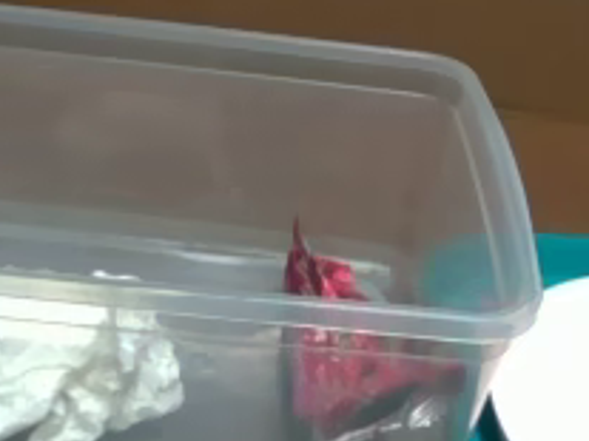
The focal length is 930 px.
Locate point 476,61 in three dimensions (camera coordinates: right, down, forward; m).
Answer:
(0.117, -0.100, 0.608)

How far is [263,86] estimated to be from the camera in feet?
1.261

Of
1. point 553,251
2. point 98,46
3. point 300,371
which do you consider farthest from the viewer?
point 553,251

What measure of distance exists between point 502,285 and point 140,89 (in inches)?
7.58

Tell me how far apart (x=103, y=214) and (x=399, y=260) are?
0.134m

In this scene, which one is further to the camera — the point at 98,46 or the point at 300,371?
the point at 98,46

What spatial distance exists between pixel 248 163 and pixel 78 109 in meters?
0.075

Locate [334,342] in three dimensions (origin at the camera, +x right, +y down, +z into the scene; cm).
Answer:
(1.0, 3.1, 23.2)

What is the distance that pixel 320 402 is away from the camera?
9.68 inches

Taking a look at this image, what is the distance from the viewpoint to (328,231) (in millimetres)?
416

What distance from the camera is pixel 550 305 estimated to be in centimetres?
38.3

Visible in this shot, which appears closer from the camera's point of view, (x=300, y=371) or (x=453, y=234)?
(x=300, y=371)

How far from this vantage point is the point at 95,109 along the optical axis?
0.395 metres

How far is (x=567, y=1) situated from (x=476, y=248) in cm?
33.9

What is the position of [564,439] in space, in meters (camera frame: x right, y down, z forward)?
(0.101, 0.082, 0.336)

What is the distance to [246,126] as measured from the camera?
0.394 m

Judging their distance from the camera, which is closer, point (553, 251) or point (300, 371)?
point (300, 371)

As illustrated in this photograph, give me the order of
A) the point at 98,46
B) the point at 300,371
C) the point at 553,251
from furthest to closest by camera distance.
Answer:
the point at 553,251 > the point at 98,46 > the point at 300,371

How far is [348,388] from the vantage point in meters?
0.245

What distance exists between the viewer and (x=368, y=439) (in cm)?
25.3

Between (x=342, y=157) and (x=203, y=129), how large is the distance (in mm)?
60

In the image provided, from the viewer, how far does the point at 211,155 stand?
0.402m

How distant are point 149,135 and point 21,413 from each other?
151 millimetres
